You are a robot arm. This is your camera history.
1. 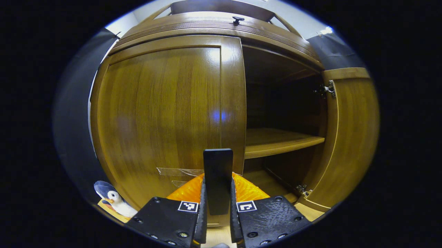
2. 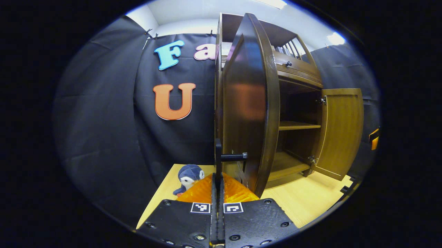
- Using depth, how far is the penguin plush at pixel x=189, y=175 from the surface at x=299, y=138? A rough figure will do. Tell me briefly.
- About 663 mm, straight-line.
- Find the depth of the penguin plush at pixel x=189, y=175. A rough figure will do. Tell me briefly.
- 319 mm.
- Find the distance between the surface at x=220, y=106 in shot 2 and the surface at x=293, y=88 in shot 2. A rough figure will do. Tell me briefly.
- Approximately 411 mm.
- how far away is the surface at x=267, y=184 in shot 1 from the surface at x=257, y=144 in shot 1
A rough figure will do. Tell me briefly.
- roughly 329 mm
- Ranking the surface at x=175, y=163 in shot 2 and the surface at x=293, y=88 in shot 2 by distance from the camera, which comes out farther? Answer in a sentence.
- The surface at x=175, y=163 in shot 2, it's more distant.
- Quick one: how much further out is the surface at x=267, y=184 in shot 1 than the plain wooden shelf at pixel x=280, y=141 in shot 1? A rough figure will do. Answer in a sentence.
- It's 165 mm farther away.
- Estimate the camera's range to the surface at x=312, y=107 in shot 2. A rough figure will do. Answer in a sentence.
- The surface at x=312, y=107 in shot 2 sits about 445 mm away.
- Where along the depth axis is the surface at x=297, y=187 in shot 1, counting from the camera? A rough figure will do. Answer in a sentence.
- I'd say 252 mm.
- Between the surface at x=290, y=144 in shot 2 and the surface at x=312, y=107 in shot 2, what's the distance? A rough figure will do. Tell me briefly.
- Approximately 342 mm.
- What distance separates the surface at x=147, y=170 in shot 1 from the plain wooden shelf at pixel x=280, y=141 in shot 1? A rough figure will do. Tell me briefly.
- roughly 252 mm
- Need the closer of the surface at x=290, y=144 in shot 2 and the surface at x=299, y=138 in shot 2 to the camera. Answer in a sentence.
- The surface at x=299, y=138 in shot 2 is closer to the camera.
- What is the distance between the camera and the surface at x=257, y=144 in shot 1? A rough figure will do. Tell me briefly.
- Approximately 199 mm.
